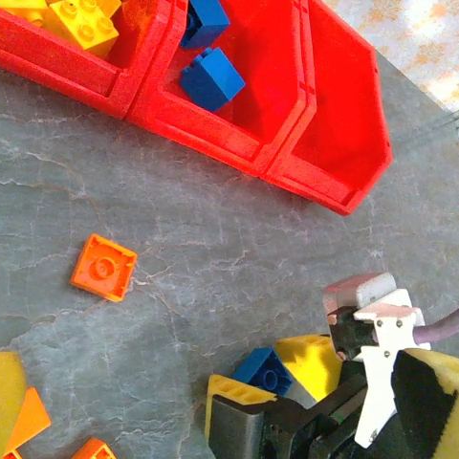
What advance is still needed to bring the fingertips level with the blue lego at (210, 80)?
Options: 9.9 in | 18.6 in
9.9 in
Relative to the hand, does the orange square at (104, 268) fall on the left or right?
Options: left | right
left
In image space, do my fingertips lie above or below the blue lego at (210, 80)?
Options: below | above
below
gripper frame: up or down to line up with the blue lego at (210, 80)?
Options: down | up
up
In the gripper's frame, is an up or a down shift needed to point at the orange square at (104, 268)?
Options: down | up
down
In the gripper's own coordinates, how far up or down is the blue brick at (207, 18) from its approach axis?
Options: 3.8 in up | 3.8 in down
3.8 in up
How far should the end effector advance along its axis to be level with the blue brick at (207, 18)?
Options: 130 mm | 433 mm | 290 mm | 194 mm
290 mm
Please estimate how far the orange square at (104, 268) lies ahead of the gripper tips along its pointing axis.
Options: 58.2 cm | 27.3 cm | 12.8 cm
12.8 cm
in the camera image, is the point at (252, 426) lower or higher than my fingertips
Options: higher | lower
lower
